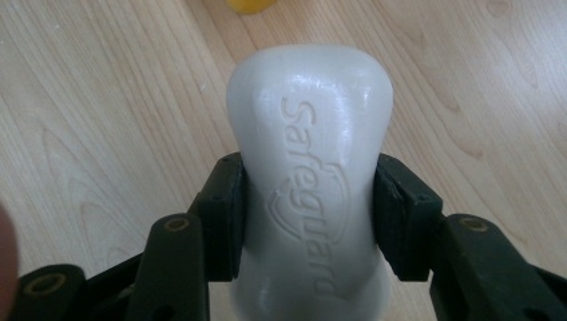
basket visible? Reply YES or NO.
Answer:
NO.
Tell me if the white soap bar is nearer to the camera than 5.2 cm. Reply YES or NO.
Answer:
NO.
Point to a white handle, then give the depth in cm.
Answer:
No white handle in view, so I can't say.
